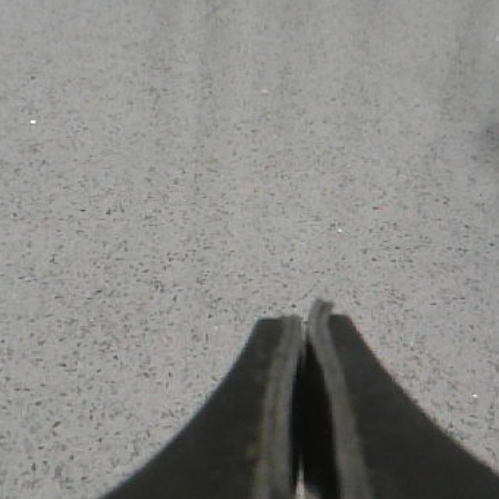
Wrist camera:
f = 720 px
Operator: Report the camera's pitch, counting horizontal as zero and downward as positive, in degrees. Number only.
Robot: 44
